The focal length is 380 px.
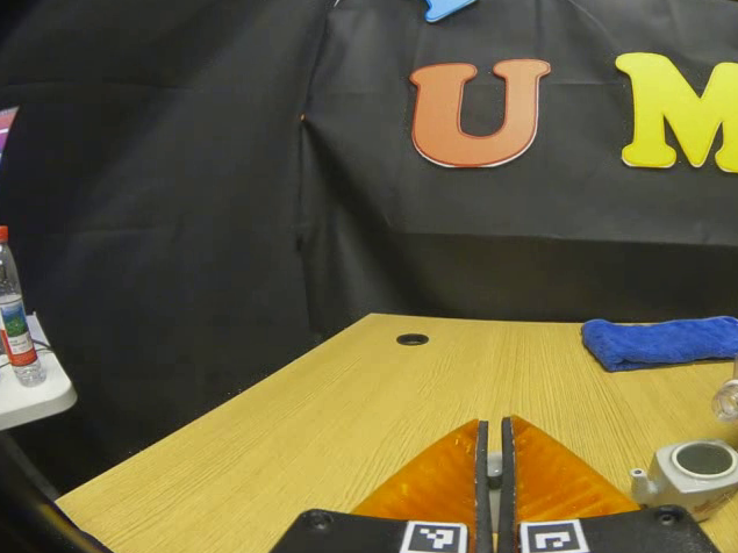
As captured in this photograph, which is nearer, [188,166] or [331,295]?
[188,166]

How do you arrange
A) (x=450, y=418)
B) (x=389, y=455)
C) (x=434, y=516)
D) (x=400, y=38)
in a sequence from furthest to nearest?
(x=400, y=38)
(x=450, y=418)
(x=389, y=455)
(x=434, y=516)

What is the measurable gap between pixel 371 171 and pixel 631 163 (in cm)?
54.4

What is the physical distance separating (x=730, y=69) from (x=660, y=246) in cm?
50.6

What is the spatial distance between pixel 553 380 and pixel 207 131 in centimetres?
78.6

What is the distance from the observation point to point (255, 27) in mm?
663

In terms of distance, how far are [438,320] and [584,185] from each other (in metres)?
0.418

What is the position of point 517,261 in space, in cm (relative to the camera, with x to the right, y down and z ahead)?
(28.3, -3.2, 66.7)

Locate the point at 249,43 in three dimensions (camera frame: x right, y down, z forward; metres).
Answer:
(-0.333, -0.577, 0.667)

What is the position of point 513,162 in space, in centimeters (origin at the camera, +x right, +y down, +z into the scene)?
(27.1, -25.9, 65.6)

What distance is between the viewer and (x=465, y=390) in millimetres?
418

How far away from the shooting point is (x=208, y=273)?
0.708 meters

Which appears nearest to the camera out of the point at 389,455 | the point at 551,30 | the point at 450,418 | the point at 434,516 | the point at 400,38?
the point at 434,516

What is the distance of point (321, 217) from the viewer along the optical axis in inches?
33.93

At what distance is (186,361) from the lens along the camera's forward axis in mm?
677

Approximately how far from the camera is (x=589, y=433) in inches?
10.97

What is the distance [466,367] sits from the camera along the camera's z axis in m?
0.485

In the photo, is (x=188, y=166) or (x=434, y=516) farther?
(x=188, y=166)

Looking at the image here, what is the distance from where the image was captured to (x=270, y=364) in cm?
81.8

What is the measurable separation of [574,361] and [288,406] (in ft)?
1.281

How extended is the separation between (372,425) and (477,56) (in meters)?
0.830

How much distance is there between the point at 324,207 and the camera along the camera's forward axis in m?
0.859

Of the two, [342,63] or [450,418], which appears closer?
[450,418]
